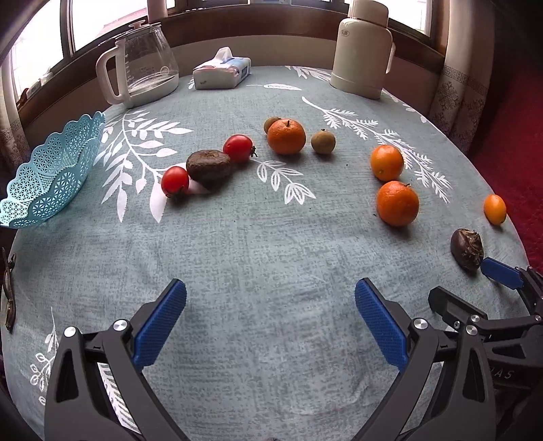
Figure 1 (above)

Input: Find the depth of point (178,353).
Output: 9.6 centimetres.
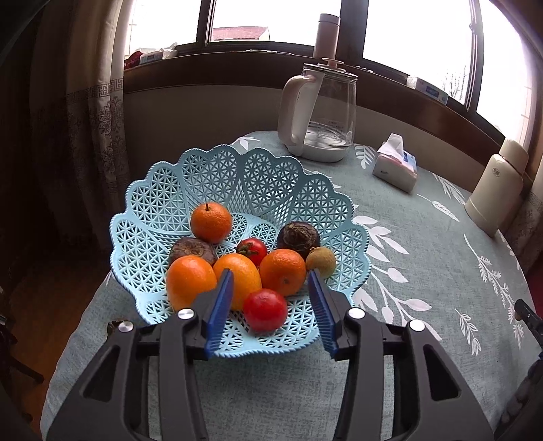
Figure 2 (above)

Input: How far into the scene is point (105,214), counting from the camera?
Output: 83.7 centimetres.
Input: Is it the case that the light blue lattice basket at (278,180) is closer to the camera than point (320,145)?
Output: Yep.
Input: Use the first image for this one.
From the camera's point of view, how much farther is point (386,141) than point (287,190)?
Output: 6.4 centimetres.
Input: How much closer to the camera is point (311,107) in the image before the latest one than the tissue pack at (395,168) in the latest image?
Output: 6.2 centimetres.
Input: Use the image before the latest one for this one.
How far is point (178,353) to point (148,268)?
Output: 6.3 centimetres.
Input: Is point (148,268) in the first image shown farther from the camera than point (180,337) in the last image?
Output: Yep.
